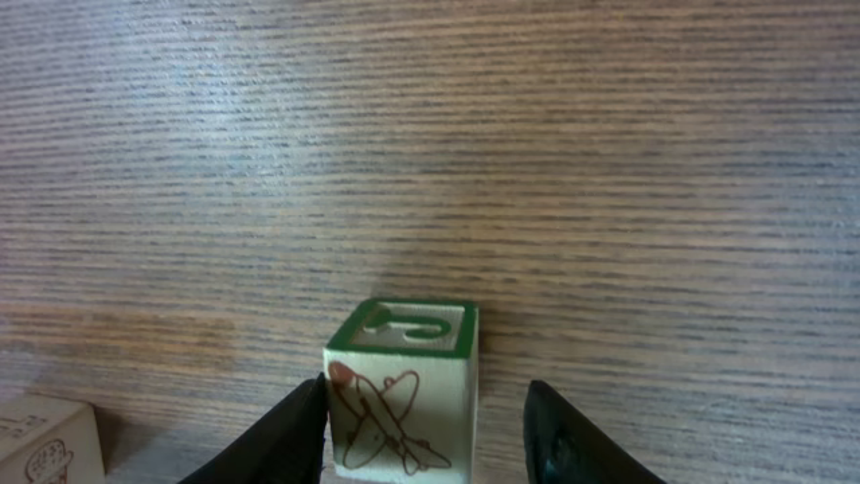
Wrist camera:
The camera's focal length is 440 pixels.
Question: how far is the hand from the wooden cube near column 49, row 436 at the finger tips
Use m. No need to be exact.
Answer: The wooden cube near column 49, row 436 is 0.12 meters away.

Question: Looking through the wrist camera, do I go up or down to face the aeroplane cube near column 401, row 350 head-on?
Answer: Head up to aim at the aeroplane cube near column 401, row 350.

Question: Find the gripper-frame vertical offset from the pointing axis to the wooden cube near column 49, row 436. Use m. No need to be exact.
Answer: The gripper's vertical error to the wooden cube near column 49, row 436, expressed in its own frame, is 0.04 meters down.

